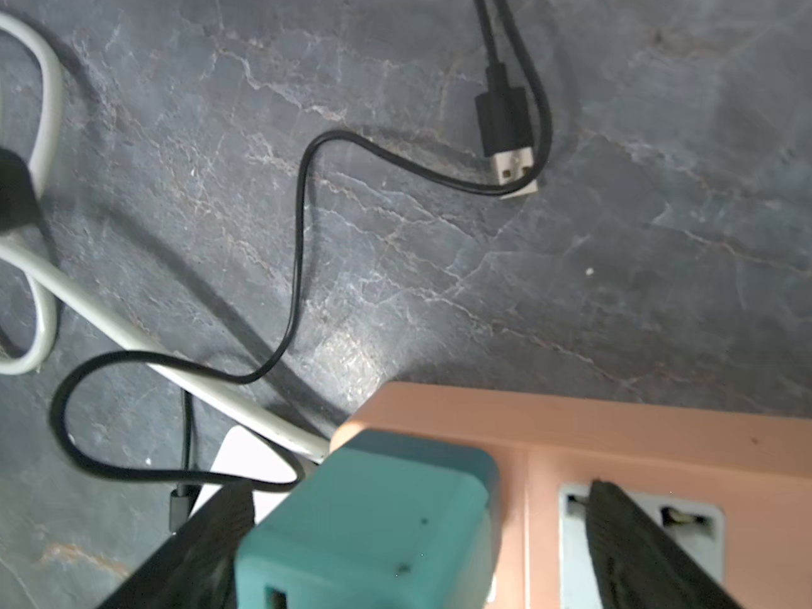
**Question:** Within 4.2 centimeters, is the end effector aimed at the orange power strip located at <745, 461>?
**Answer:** No

